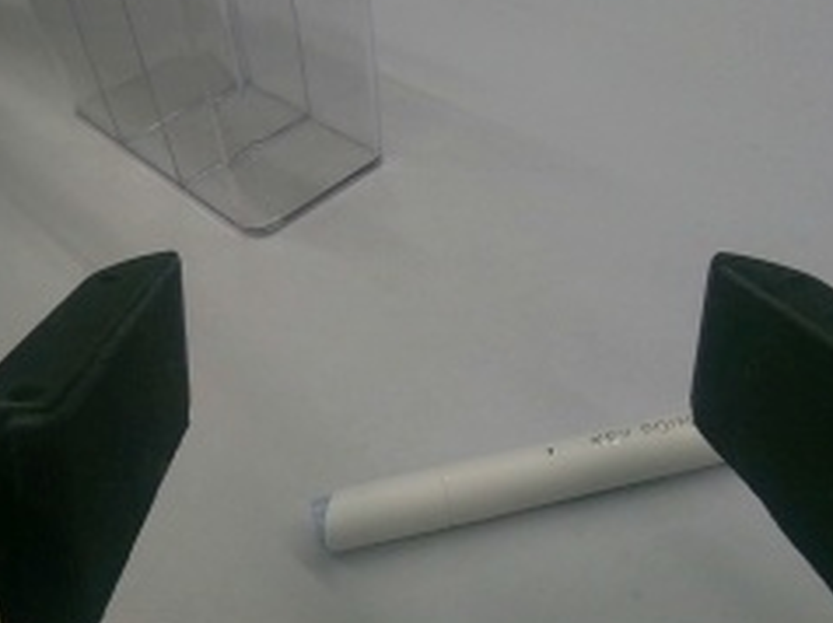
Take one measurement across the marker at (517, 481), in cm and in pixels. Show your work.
Actual span ~ 1.1 cm
Opposite edges: (511, 453), (524, 507)
Apparent span = sqrt((524 - 511)**2 + (507 - 453)**2) = 56 px
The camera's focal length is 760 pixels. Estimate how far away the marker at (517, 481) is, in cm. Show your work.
Depth = focal length * actual span / apparent span = 760 * 1.1 / 56 = 14.9 cm
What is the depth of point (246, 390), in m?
0.195
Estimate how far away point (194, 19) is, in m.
0.190
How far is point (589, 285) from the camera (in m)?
0.215
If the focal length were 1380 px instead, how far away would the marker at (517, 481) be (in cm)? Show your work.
Depth = focal length * actual span / apparent span = 1380 * 1.1 / 56 = 27.1 cm
